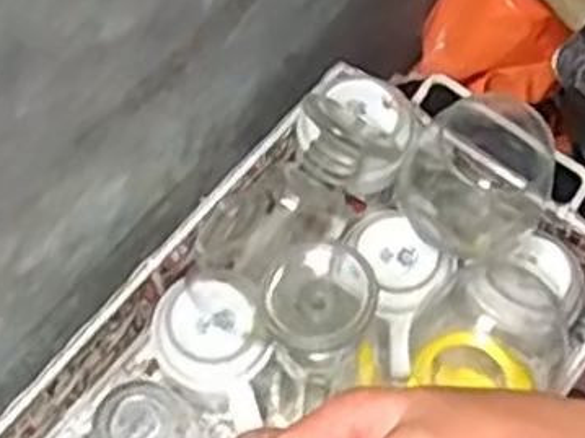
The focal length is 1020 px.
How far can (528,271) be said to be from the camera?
0.647m

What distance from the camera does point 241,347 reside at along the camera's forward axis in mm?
645

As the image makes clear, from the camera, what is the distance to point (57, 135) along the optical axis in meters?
0.532

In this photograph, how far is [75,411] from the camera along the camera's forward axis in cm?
67.7

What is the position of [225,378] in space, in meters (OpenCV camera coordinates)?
(-0.041, 0.098, 0.646)

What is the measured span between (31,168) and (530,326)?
0.311 meters

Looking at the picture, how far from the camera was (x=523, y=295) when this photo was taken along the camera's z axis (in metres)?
0.639

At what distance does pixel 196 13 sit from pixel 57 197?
5.05 inches

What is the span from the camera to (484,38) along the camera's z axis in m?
0.842

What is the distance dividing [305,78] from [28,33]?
0.986 feet

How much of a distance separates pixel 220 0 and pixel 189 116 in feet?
0.282

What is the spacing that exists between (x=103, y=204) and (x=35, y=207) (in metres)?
0.054

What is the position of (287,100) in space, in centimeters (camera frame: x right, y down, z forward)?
(-0.3, -8.5, 72.6)

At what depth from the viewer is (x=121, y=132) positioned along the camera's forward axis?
58.0 cm

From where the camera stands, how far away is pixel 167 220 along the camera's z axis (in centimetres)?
69.4

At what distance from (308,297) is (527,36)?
36.6 centimetres

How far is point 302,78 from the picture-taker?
725 millimetres

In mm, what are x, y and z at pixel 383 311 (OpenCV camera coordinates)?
(59, 59, 662)
